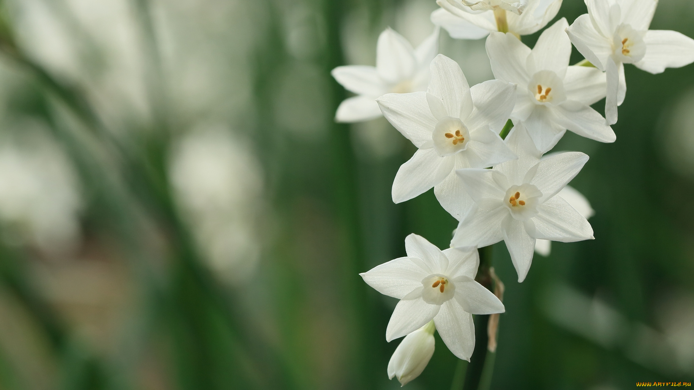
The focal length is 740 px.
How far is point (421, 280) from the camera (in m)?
0.16
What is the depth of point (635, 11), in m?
0.17
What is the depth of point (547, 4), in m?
0.17
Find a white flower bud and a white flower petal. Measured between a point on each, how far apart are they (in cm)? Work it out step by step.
White flower bud: pixel (412, 353), depth ≈ 17.0 cm
White flower petal: pixel (561, 222), depth ≈ 15.9 cm
Offset across the image ≈ 4.4 cm
Depth offset = 17.0 - 15.9 = 1.1 cm
Straight-line distance = √(offset across the image² + depth offset²) = √(4.4² + 1.1²) = 4.5 cm
